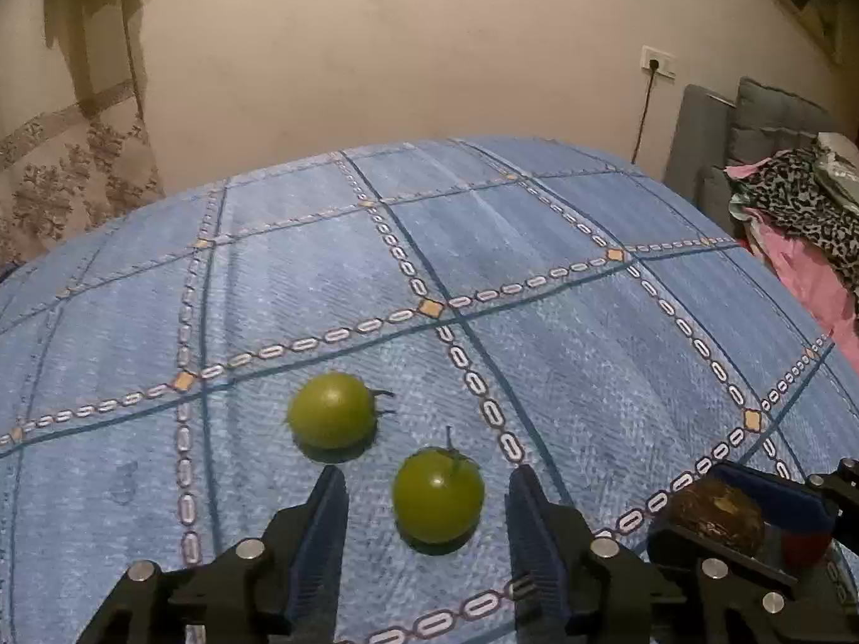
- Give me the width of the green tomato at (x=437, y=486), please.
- 27 millimetres
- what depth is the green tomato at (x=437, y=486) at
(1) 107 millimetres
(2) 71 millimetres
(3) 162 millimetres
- 1
